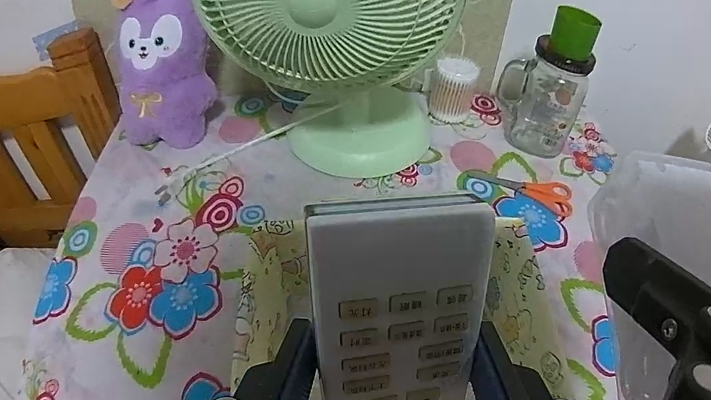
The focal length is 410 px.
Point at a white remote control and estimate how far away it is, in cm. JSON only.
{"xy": [398, 331], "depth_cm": 9.8}
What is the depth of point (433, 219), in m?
0.09
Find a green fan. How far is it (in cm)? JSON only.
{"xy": [331, 10], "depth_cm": 25.7}
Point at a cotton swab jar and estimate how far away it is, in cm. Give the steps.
Location: (451, 90)
Edge pixels: (429, 83), (473, 95)
Apparent size = sqrt((473 - 429)^2 + (95 - 83)^2) = 46 px
Physical size: about 5.6 cm
Depth = focal length * physical size / apparent size = 410 * 5.6 / 46 = 49.9 cm
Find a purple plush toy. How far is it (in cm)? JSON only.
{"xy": [160, 57], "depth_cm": 38.4}
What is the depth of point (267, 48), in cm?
29.4
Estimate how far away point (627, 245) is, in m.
0.10
